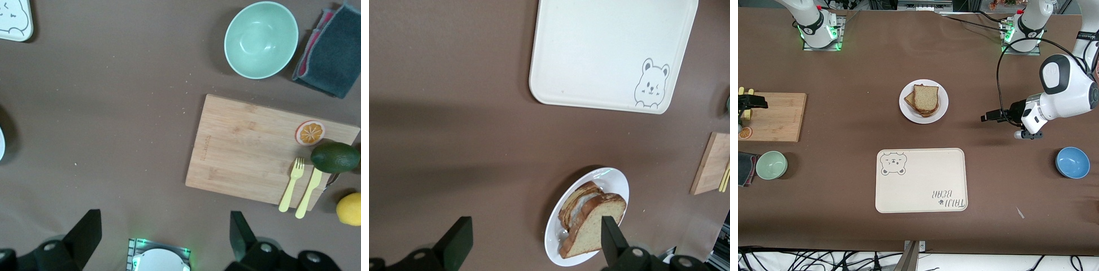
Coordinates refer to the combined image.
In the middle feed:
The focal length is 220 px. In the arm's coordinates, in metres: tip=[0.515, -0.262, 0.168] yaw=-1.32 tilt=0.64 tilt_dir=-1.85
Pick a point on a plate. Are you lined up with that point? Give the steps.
Plate: pixel (555, 237)
Going straight down, the gripper lands at: (475, 145)
Error right in the picture ≈ 0.113 m
Error up in the picture ≈ -0.219 m
Picture right, in the arm's axes = (cos(yaw), sin(yaw)) = (cos(-1.32), sin(-1.32)) = (0.248, -0.969)
Picture up, in the arm's axes = (-sin(yaw), cos(yaw)) = (0.969, 0.248)
Move = error right · picture right + error up · picture up = 0.113 · (0.248, -0.969) + (-0.219) · (0.969, 0.248) = (-0.184, -0.164) m
Target = tip + move = (0.515, -0.262) + (-0.184, -0.164) = (0.331, -0.426) m
Length of the move = √((-0.184)² + (-0.164)²) = 0.246 m
Lined up (within 0.02 m)? 0.246 ≥ 0.02, so no
